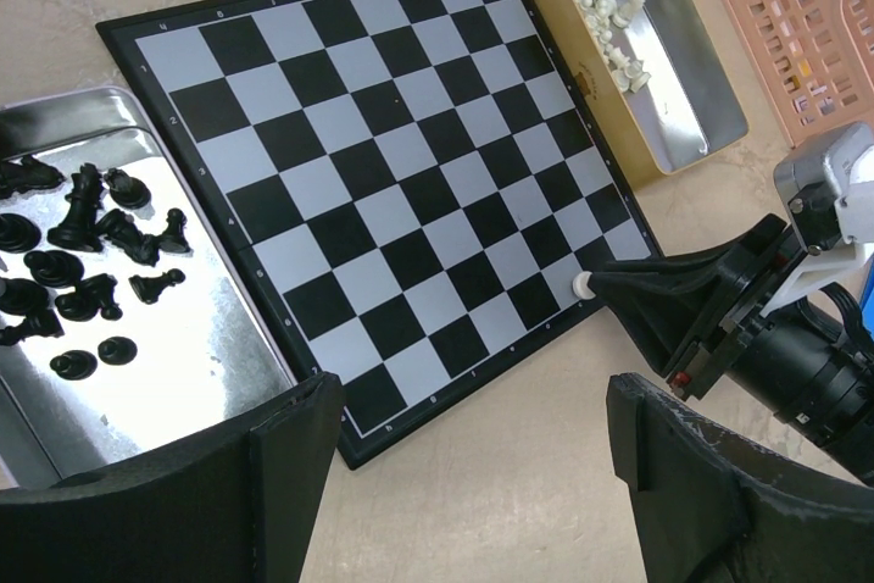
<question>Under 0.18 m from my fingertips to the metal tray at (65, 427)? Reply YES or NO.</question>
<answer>NO</answer>
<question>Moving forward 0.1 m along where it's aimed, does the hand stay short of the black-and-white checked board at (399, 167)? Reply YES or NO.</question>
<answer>YES</answer>
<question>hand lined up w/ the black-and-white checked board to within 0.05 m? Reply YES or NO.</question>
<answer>NO</answer>
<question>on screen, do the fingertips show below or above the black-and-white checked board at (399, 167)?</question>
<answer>below</answer>
